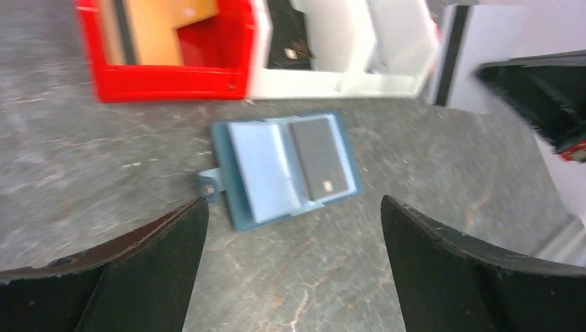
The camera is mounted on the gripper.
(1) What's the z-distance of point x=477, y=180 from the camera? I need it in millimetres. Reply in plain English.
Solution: Point x=477, y=180 sits 469 mm from the camera.
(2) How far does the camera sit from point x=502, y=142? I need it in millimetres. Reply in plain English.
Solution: The distance between the lens and point x=502, y=142 is 534 mm.
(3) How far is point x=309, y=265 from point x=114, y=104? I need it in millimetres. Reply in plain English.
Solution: Point x=114, y=104 lies at a distance from point x=309, y=265 of about 231 mm.
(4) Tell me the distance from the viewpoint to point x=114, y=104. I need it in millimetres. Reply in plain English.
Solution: The depth of point x=114, y=104 is 251 mm.
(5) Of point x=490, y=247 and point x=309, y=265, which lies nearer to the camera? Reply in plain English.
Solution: The nearer to the camera, of point x=490, y=247 and point x=309, y=265, is point x=490, y=247.
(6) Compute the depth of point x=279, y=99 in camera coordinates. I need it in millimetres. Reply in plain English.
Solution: Point x=279, y=99 has a depth from the camera of 329 mm.
